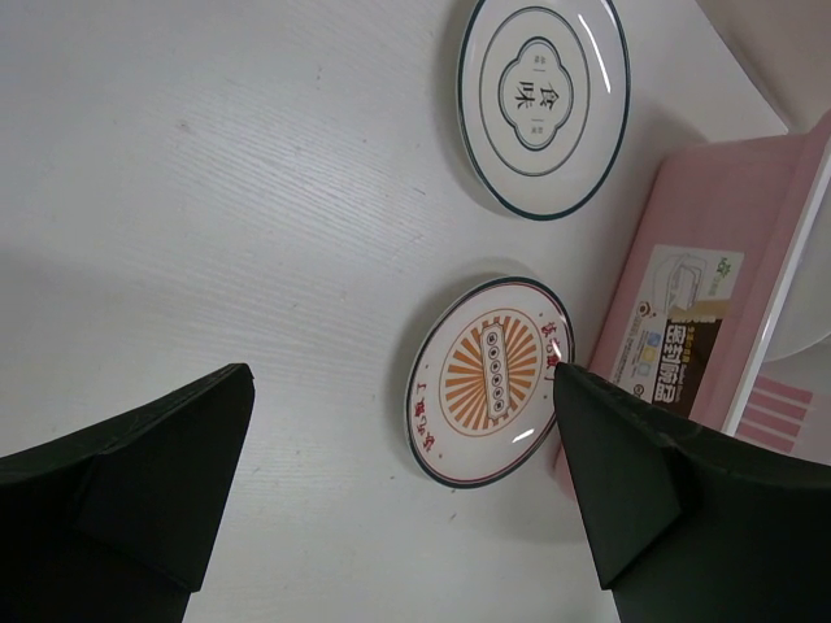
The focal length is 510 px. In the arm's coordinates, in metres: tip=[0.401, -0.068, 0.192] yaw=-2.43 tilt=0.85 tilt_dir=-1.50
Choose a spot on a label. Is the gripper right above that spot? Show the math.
Label: at (688, 284)
Going straight down, the gripper lands at: (236, 288)
Error right in the image ≈ 0.350 m
Error up in the image ≈ -0.026 m
Image right, in the arm's axes = (cos(yaw), sin(yaw)) = (cos(-2.43), sin(-2.43)) = (-0.757, -0.653)
Image up, in the arm's axes = (-sin(yaw), cos(yaw)) = (0.653, -0.757)
Move = error right × image right + error up × image up = 0.350 × (-0.757, -0.653) + (-0.026) × (0.653, -0.757) = (-0.282, -0.209) m
Goal = tip + move = (0.401, -0.068) + (-0.282, -0.209) = (0.119, -0.277) m
Length of the move = √((-0.282)² + (-0.209)²) = 0.351 m
Lined up (within 0.02 m)? 0.351 ≥ 0.02, so no
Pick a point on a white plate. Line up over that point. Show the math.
White plate: at (543, 65)
Going straight down, the gripper lands at: (236, 288)
Error right in the image ≈ 0.233 m
Error up in the image ≈ 0.143 m
Image right, in the arm's axes = (cos(yaw), sin(yaw)) = (cos(-2.43), sin(-2.43)) = (-0.757, -0.653)
Image up, in the arm's axes = (-sin(yaw), cos(yaw)) = (0.653, -0.757)
Move = error right × image right + error up × image up = 0.233 × (-0.757, -0.653) + 0.143 × (0.653, -0.757) = (-0.083, -0.260) m
Goal = tip + move = (0.401, -0.068) + (-0.083, -0.260) = (0.318, -0.328) m
Length of the move = √((-0.083)² + (-0.260)²) = 0.273 m
Already lined up (within 0.02 m)? 0.273 ≥ 0.02, so no
